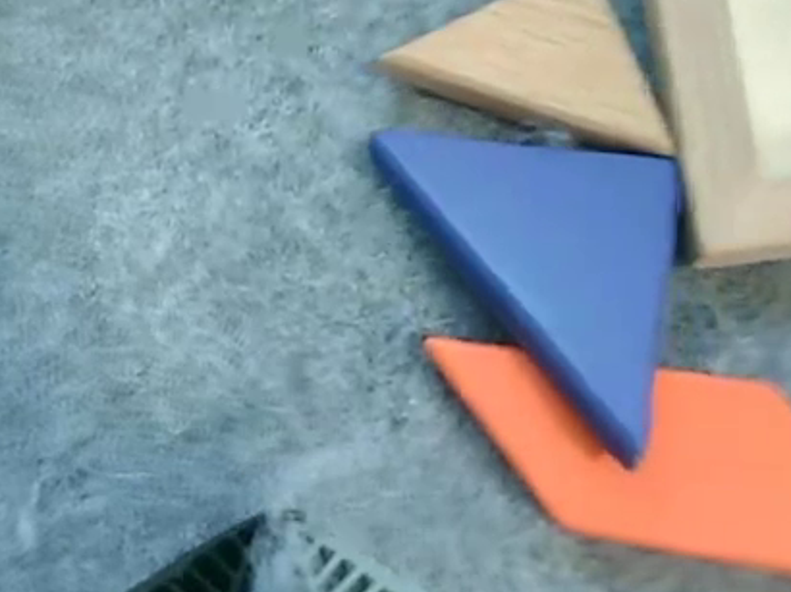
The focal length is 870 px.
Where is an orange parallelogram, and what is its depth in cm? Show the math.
Pixel: (693, 465)
Opposite edges: (660, 549), (690, 372)
Size in the image = √((690 − 660)² + (549 − 372)²) = 180 px
Real size ≈ 2.5 cm
Distance from the camera = focal length × real size ÷ size in the image = 870 × 2.5 ÷ 180 = 12.1 cm
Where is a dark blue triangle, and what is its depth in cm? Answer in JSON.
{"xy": [548, 253], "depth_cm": 12.4}
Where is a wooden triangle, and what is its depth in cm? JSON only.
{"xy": [537, 60], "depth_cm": 13.2}
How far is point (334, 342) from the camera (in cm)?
14.3
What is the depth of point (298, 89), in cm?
15.1
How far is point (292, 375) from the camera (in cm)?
14.4
